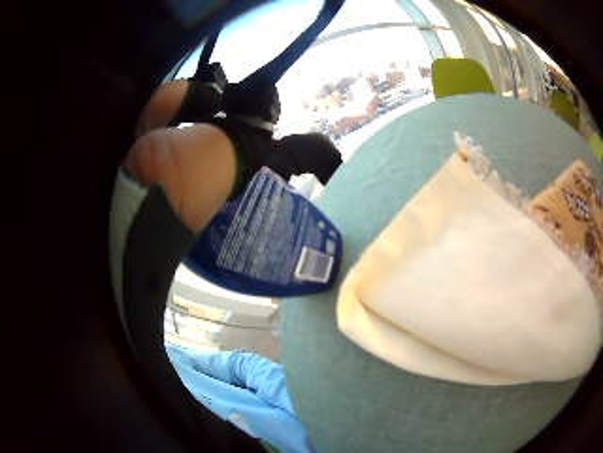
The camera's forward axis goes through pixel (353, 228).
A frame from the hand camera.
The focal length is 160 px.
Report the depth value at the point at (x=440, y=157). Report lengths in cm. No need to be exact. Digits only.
17

